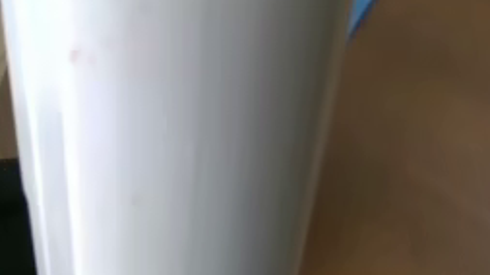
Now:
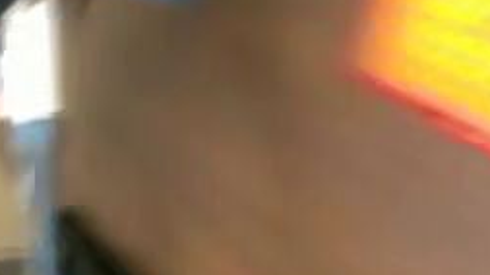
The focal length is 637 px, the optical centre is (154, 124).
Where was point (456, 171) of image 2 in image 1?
out of view
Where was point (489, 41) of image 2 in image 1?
out of view
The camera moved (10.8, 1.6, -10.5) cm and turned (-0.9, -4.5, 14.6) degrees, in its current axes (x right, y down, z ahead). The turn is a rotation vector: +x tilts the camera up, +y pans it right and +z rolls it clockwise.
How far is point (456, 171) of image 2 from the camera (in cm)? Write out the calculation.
Match in image 1: out of view, so can't triangulate
Estimated depth ~ 29.1 cm
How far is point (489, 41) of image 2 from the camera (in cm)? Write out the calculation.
Match in image 1: out of view, so can't triangulate
Estimated depth ~ 21.8 cm
